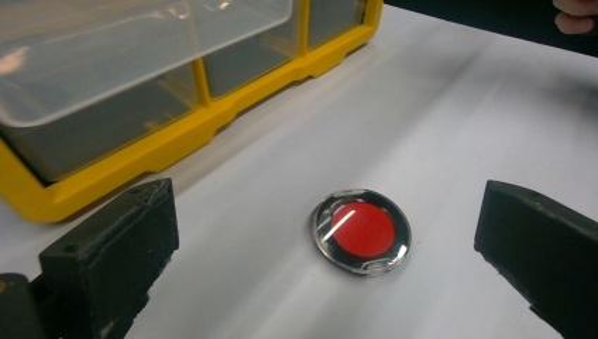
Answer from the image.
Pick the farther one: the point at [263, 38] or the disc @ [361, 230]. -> The point at [263, 38]
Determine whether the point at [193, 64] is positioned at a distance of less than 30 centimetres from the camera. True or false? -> True
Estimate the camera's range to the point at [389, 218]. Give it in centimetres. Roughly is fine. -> About 20 centimetres
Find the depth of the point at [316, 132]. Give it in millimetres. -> About 268 millimetres
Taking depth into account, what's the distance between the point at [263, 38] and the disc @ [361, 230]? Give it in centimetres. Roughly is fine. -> About 18 centimetres
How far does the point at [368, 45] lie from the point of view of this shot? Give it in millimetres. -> About 391 millimetres
